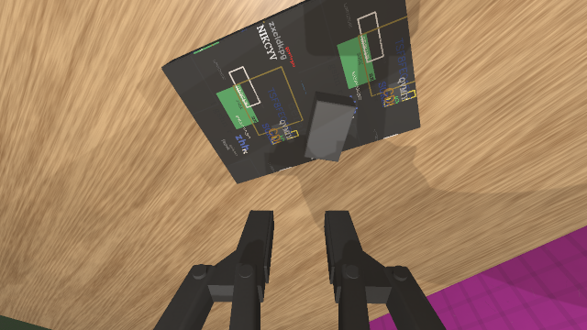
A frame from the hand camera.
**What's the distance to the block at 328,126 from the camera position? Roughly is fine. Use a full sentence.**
From the lens, the block at 328,126 is about 21 centimetres away.

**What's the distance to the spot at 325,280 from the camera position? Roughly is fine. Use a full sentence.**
From the lens, the spot at 325,280 is about 42 centimetres away.

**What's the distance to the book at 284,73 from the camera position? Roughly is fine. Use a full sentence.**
From the lens, the book at 284,73 is about 21 centimetres away.

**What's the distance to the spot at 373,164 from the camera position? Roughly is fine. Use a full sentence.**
From the lens, the spot at 373,164 is about 29 centimetres away.

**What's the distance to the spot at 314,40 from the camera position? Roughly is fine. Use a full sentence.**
From the lens, the spot at 314,40 is about 20 centimetres away.

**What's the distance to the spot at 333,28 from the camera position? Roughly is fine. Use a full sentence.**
From the lens, the spot at 333,28 is about 19 centimetres away.

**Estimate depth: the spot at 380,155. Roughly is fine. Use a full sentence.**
The distance between the camera and the spot at 380,155 comes out to 28 centimetres.

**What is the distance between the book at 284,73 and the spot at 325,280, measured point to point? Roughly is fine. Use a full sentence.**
The segment joining the book at 284,73 and the spot at 325,280 has a length of 34 centimetres.

